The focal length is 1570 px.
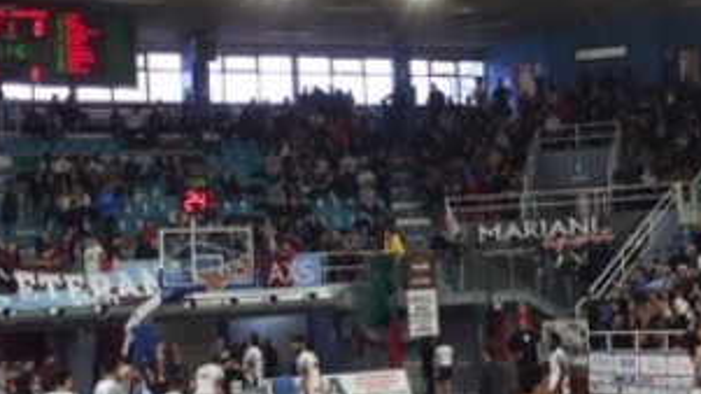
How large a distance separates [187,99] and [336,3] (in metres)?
6.96

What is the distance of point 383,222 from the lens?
129 ft

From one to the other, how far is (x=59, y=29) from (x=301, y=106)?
14.1 meters

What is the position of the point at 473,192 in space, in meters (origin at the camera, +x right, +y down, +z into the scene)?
(3.21, -0.12, 40.85)

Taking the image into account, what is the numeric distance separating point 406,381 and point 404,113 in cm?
1383

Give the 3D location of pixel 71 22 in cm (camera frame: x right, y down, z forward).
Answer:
(-534, -334, 3017)

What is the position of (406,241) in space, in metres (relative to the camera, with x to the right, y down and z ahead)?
(1.36, 1.08, 38.29)

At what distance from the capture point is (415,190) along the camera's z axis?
41803 mm

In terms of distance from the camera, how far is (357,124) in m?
43.4

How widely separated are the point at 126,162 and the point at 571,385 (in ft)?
42.2

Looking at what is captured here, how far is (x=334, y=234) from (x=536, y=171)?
22.5 ft

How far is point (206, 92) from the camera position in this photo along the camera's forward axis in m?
43.4

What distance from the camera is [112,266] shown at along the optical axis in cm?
3127

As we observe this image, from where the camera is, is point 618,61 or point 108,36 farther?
point 618,61

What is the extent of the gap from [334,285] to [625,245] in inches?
296

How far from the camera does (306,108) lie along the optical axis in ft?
143

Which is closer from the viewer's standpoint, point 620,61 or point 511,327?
point 511,327

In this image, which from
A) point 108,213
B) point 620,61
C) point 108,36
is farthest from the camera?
point 620,61

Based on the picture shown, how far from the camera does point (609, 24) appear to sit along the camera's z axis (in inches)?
1703

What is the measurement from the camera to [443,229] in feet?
130

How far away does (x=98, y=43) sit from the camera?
3033 cm

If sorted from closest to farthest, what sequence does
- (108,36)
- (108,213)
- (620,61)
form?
(108,36)
(108,213)
(620,61)

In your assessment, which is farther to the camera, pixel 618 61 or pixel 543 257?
pixel 618 61
